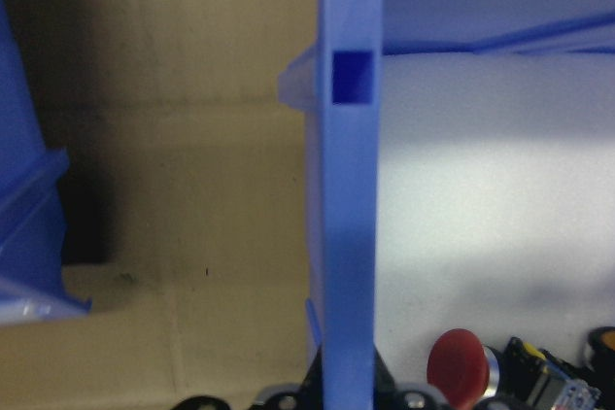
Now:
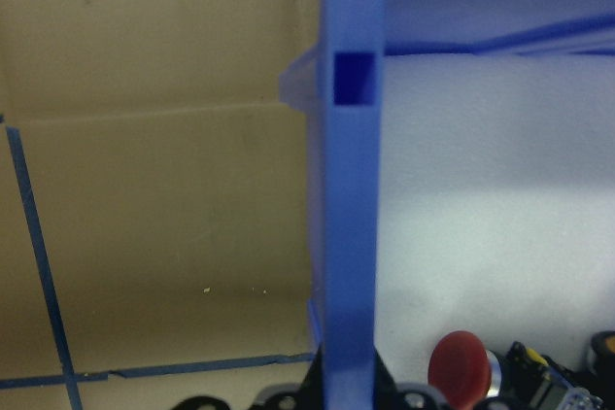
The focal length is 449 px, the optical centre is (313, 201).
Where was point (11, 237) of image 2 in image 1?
out of view
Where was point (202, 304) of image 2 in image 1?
out of view
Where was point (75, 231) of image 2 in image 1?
out of view
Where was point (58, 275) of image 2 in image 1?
out of view
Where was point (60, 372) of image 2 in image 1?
out of view
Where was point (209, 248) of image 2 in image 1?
out of view
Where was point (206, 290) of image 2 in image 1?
out of view
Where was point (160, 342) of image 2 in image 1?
out of view
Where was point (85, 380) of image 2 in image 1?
out of view
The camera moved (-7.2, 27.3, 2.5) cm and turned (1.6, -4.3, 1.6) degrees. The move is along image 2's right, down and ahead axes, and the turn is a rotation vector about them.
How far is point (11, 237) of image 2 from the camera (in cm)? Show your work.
Match in image 1: out of view, so can't triangulate
Depth by eye ≈ 38.0 cm
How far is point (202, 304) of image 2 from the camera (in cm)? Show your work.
Match in image 1: out of view, so can't triangulate
Depth by eye ≈ 40.1 cm
